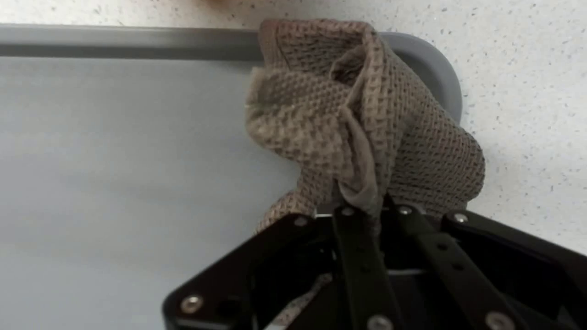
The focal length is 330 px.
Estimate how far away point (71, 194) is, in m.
0.253
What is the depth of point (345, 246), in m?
0.098
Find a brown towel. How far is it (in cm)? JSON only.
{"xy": [403, 118], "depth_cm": 13.4}
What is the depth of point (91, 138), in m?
0.238
